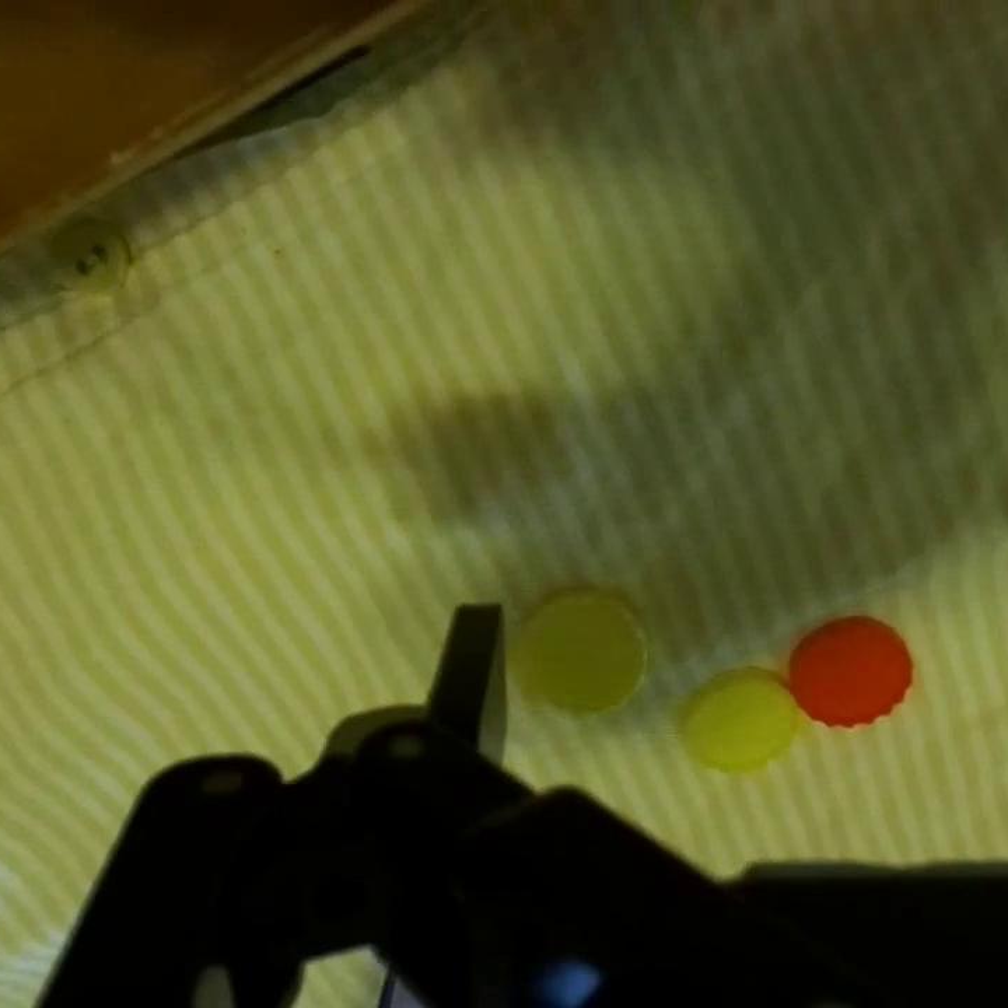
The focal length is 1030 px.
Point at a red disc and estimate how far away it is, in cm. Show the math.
Position in the image: (851, 669)
Opposite edges: (795, 702), (904, 642)
Size in the image = sqrt((904 - 795)^2 + (702 - 642)^2) = 124 px
Physical size ≈ 3.2 cm
Depth = focal length * physical size / size in the image = 1030 * 3.2 / 124 = 26.6 cm
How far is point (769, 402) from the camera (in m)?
0.239
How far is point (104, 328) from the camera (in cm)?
23.3
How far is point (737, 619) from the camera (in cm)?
26.3
